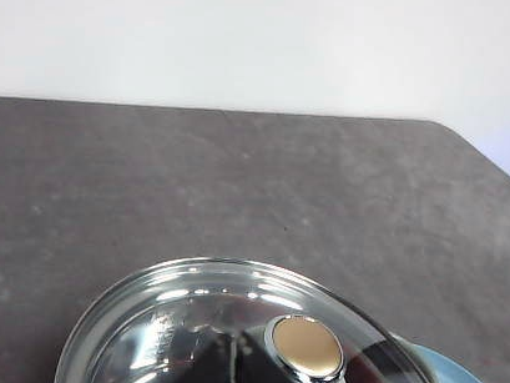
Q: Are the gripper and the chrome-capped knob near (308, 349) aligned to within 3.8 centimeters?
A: no
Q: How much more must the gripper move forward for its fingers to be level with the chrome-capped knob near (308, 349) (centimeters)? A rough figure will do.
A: about 13 centimeters
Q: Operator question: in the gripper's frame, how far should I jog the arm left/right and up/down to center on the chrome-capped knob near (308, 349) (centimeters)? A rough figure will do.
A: 4 centimeters right, 8 centimeters down
